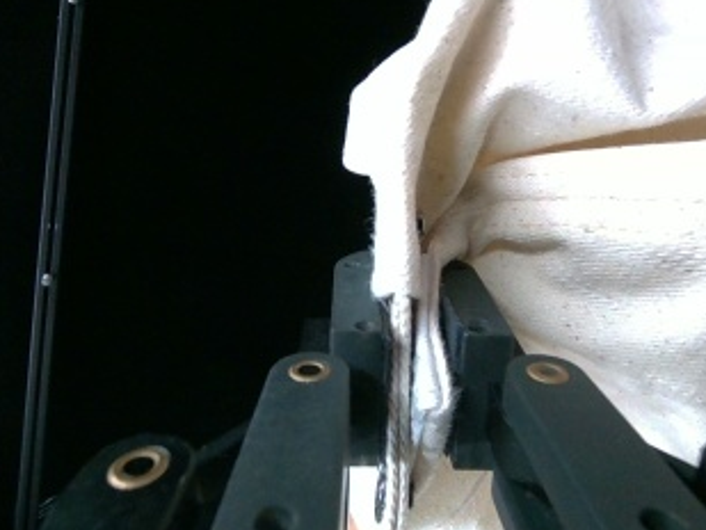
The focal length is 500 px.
> What's the range from the camera to the spot at (1, 496)? Answer in a sentence.
The picture puts the spot at (1, 496) at a depth of 40.8 inches.
> Estimate depth: the spot at (124, 62). Answer in a sentence.
The range from the camera to the spot at (124, 62) is 37.1 inches.
> Judging from the image, how far is the spot at (1, 496) from the thin upright pole near (55, 218)? Answer in a sentence.
Taking depth into account, the spot at (1, 496) and the thin upright pole near (55, 218) are 23.7 inches apart.
> Could you work out the distance between the spot at (58, 215) and the spot at (229, 119)? Answer in a sentence.
The 3D distance between the spot at (58, 215) and the spot at (229, 119) comes to 15.1 inches.
> Find the distance between the thin upright pole near (55, 218) and the camera. Answer in a sentence.
Seen from the camera, the thin upright pole near (55, 218) lies at a depth of 37.6 inches.
> Estimate the distance between the camera and the spot at (229, 119). Answer in a sentence.
From where the picture was taken, the spot at (229, 119) is about 41.3 inches away.
> For this image, determine the depth of the spot at (236, 284). Tell me briefly.
The spot at (236, 284) is at a depth of 44.9 inches.
> Report the depth value at the spot at (380, 37). Answer in a sentence.
Measured from the camera, the spot at (380, 37) is 44.9 inches away.
